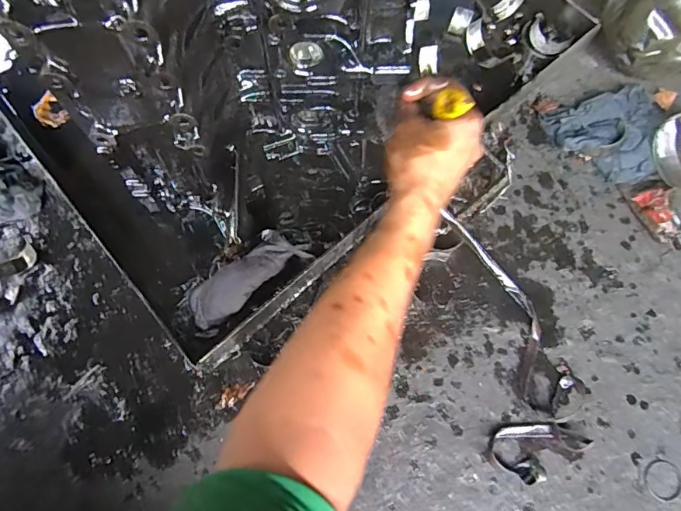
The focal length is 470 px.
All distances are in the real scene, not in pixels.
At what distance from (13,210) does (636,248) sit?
79.6 cm

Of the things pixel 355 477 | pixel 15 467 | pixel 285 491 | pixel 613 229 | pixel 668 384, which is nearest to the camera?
pixel 285 491

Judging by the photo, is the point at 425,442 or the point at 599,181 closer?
the point at 425,442

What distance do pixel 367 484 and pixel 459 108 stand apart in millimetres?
393

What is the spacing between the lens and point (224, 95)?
0.481 m

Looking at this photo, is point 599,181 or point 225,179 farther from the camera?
point 599,181

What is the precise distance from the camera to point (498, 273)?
22.84 inches

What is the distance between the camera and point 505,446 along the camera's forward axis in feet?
1.732

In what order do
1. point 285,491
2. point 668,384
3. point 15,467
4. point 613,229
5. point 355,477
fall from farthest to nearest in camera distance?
point 613,229 > point 668,384 > point 15,467 > point 355,477 > point 285,491

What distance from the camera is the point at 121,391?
52.8cm

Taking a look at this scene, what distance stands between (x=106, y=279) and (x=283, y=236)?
0.233m

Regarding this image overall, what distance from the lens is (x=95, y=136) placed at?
0.438 m

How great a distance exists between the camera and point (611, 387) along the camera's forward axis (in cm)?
55.8

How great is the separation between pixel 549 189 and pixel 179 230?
21.00 inches

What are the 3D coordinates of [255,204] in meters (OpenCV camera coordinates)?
(-0.111, -0.066, 0.606)

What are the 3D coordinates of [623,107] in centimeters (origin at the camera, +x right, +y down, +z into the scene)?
(38.2, -20.0, 65.8)

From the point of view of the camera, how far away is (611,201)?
2.071ft

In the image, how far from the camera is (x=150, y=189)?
586 mm

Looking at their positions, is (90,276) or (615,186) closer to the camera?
(90,276)

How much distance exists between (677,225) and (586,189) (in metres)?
0.117

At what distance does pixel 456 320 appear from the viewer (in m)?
0.573

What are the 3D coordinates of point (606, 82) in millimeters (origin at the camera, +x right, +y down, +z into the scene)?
(377, -246, 689)

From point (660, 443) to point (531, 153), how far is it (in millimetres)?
377
